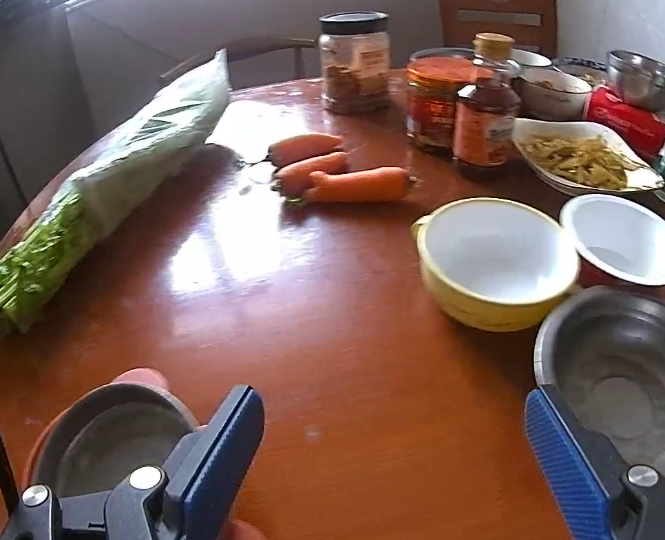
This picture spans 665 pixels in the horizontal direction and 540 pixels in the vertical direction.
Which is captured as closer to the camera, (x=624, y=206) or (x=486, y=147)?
(x=624, y=206)

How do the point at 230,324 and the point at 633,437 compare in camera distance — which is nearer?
the point at 633,437

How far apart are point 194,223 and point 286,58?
1.033 metres

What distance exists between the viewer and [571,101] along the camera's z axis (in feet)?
1.575

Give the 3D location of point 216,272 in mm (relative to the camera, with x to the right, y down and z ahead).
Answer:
(-100, 2, 353)

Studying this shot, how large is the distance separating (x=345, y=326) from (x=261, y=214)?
6.52 inches

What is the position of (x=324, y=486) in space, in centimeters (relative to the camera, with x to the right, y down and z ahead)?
(-0.8, 12.0, 21.5)

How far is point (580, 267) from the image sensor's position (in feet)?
0.850

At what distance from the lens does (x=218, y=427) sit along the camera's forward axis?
9.5cm

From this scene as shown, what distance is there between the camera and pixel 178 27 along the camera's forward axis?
44.26 inches

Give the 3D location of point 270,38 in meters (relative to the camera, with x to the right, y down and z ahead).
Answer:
(-0.218, -0.729, 1.189)

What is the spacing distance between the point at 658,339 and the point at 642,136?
33.5 cm

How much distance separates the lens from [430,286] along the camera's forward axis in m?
0.283

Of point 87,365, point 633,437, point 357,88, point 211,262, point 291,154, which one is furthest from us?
point 357,88

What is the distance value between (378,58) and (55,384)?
0.537m

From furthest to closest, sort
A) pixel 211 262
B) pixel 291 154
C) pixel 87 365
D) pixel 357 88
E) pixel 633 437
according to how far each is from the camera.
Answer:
pixel 357 88
pixel 291 154
pixel 211 262
pixel 87 365
pixel 633 437

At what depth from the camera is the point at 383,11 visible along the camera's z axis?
4.048 feet

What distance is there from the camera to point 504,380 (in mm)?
250

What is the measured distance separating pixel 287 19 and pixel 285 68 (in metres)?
0.170

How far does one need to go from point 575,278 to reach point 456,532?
0.634 feet

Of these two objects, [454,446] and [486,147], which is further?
[486,147]

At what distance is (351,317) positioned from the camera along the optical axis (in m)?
0.304

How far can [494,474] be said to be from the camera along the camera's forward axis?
0.206m
